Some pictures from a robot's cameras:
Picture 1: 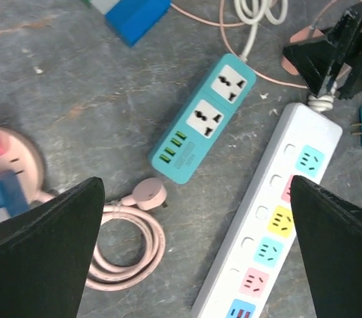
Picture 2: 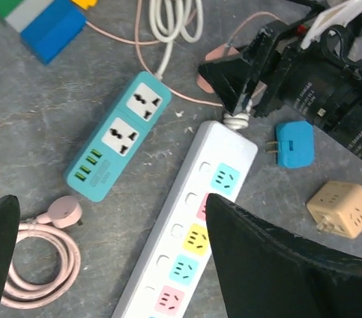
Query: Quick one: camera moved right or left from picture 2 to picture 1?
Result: left
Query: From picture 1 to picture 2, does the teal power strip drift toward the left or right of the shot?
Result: left
